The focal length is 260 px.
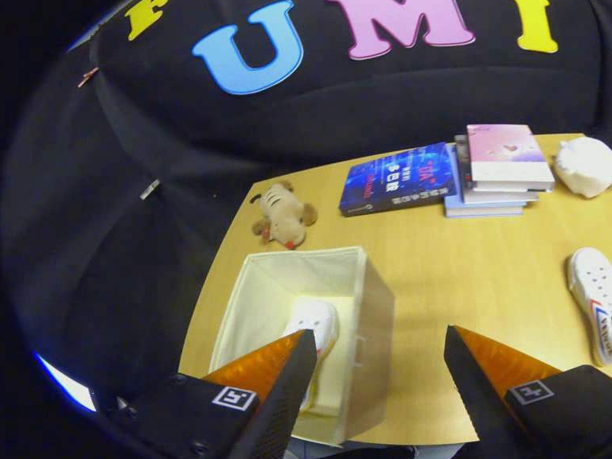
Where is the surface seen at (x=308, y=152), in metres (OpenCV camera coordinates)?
(-0.003, -0.302, 0.867)

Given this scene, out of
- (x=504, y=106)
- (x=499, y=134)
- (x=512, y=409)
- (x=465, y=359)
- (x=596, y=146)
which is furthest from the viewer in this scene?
(x=504, y=106)

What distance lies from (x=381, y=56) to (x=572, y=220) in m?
0.669

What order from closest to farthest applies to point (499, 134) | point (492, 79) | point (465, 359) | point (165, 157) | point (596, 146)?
point (465, 359), point (596, 146), point (499, 134), point (492, 79), point (165, 157)

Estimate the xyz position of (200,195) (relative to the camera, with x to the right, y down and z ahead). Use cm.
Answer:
(-47.5, -16.7, 108.9)

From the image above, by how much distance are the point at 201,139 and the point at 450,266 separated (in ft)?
3.108

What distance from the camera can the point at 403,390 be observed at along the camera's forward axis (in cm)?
29.9

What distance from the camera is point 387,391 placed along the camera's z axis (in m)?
0.306

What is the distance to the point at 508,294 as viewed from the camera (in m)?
0.308

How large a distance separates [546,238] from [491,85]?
566mm

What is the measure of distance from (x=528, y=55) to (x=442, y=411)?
1021 millimetres

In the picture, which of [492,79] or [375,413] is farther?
[492,79]

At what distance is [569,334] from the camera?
0.201 m

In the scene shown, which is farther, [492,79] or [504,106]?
[504,106]

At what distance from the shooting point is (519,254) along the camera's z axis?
1.122 ft

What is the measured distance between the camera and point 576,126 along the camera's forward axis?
0.484 metres

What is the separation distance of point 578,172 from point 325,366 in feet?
2.097

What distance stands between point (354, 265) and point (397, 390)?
0.233m

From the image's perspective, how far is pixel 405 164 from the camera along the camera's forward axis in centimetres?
56.5

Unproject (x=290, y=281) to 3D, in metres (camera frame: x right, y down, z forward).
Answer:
(-0.030, 0.101, 0.445)

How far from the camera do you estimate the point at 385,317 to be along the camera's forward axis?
13.73 inches

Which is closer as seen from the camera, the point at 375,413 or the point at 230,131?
the point at 375,413

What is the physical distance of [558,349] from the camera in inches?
7.83
